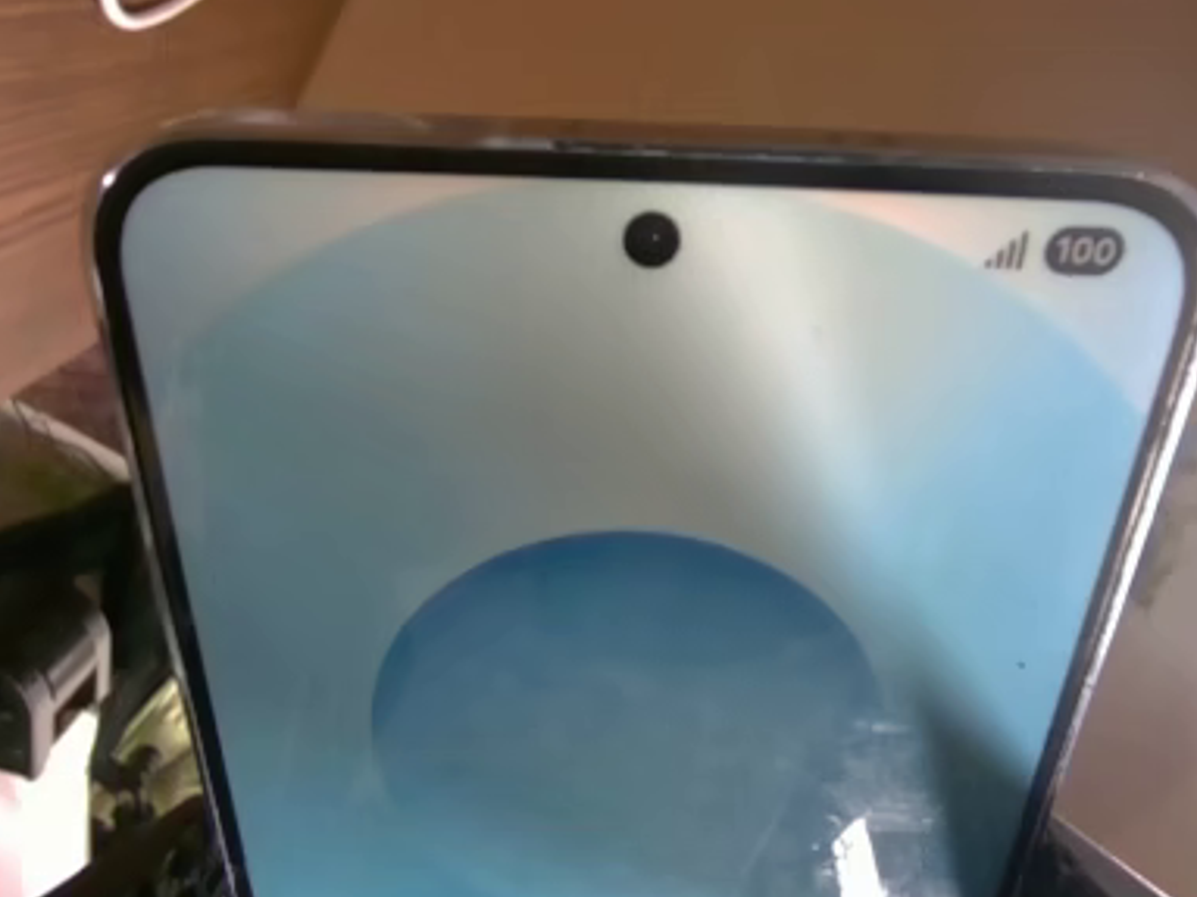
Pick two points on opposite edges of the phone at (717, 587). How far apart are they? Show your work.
Real size ~ 7.2 cm
Edges: (160, 587), (1123, 587)
Size in pixels = 1123 - 160 = 963 px
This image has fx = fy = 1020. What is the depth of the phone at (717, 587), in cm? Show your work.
Distance from the camera = focal length * real size / size in pixels = 1020 * 7.2 / 963 = 7.6 cm
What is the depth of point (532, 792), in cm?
8.5
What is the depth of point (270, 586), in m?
0.076
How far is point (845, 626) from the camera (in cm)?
7.7
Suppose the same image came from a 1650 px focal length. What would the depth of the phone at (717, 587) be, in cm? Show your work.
Distance from the camera = focal length * real size / size in pixels = 1650 * 7.2 / 963 = 12.3 cm
